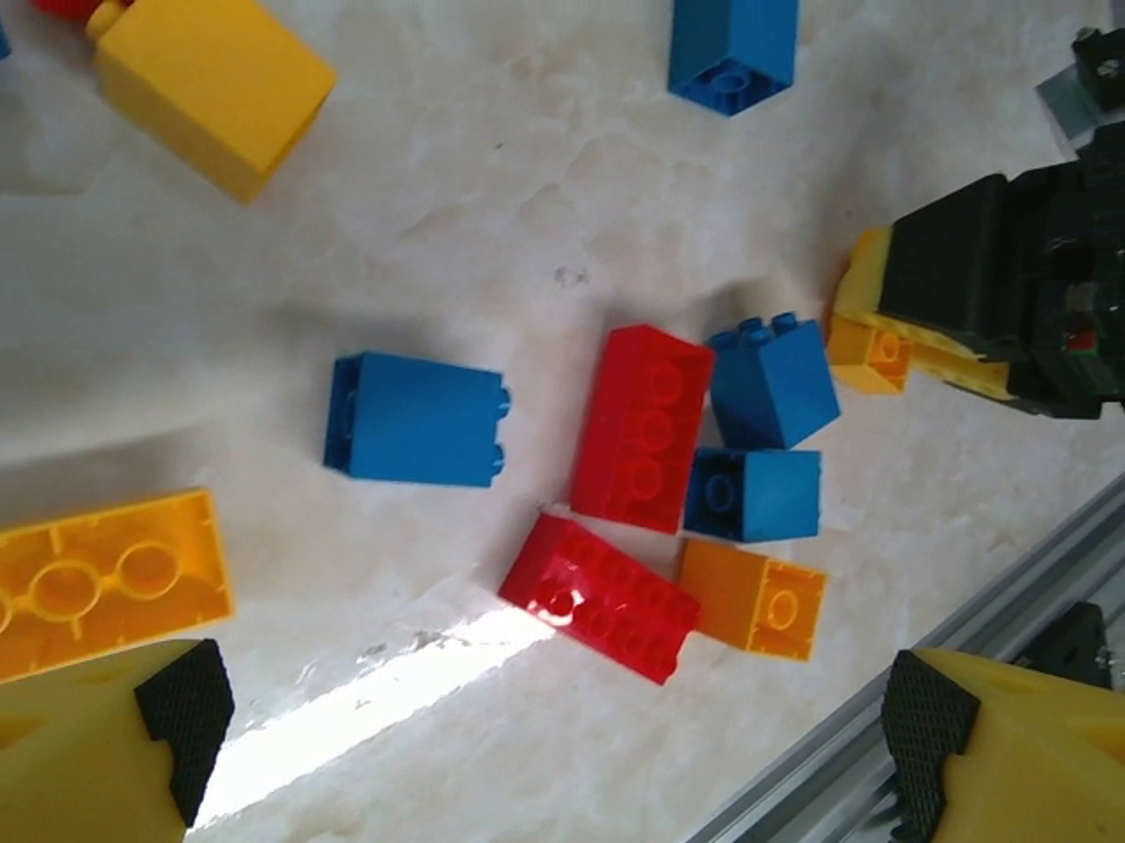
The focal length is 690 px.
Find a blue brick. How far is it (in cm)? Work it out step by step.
Pixel: (412, 420)
Edge pixels: (412, 480), (423, 361)
Apparent span = √((423 - 412)² + (480 - 361)²) = 120 px
True span ≈ 3.0 cm
Distance from the camera = focal length · true span / apparent span = 690 · 3.0 / 120 = 17.2 cm
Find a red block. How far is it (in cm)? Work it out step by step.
Pixel: (587, 589)
Edge pixels: (581, 640), (627, 557)
Apparent span = √((627 - 581)² + (640 - 557)²) = 95 px
True span ≈ 3.0 cm
Distance from the camera = focal length · true span / apparent span = 690 · 3.0 / 95 = 21.8 cm
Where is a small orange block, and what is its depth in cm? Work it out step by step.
Pixel: (760, 601)
Edge pixels: (737, 646), (757, 555)
Apparent span = √((757 - 737)² + (646 - 555)²) = 93 px
True span ≈ 3.0 cm
Distance from the camera = focal length · true span / apparent span = 690 · 3.0 / 93 = 22.3 cm
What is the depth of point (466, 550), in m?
0.217
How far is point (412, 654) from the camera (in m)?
0.209
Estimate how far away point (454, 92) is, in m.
0.212
